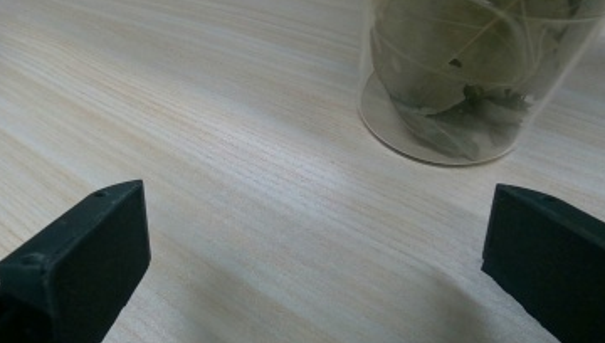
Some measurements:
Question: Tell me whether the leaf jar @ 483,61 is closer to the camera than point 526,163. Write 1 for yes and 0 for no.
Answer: 1

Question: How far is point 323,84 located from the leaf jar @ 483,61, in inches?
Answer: about 2.8 inches

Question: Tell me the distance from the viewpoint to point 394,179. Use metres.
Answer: about 0.130 metres

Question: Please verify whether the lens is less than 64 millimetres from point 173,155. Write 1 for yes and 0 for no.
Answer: 0

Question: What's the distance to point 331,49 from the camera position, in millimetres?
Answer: about 171 millimetres

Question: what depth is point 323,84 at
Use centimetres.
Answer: about 15.9 centimetres

